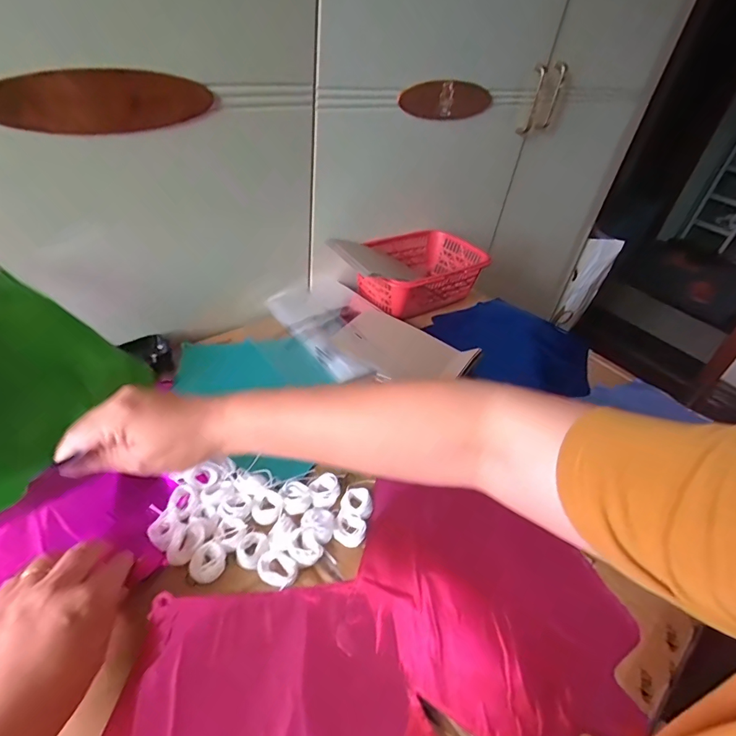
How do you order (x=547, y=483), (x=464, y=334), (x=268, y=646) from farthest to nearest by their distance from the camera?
1. (x=464, y=334)
2. (x=268, y=646)
3. (x=547, y=483)

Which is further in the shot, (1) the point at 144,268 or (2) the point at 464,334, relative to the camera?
(2) the point at 464,334

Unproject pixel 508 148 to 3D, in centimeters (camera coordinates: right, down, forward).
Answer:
(27.6, -43.3, 85.8)

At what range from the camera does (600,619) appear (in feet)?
1.184

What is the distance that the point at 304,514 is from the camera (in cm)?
38.1

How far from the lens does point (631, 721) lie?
0.314 m

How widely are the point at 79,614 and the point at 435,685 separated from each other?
239mm

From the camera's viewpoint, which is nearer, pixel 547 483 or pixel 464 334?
pixel 547 483

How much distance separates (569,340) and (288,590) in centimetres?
58.3

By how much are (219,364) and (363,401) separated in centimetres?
26.2

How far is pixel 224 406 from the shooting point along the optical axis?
33.3cm

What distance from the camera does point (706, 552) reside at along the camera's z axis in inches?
7.85

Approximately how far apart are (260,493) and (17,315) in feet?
0.902

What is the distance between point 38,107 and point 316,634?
0.482m

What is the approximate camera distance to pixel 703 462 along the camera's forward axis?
0.688 ft

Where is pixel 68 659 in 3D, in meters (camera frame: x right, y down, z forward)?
(-0.166, 0.162, 0.242)

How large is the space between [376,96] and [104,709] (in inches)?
28.02

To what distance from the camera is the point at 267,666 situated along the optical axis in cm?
30.6

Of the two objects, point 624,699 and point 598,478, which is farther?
point 624,699

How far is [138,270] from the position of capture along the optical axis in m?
0.607

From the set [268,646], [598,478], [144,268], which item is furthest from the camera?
[144,268]

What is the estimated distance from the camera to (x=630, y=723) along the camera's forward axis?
0.312 meters

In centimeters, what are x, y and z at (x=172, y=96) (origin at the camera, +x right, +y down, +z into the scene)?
(-18.9, -26.3, 42.0)
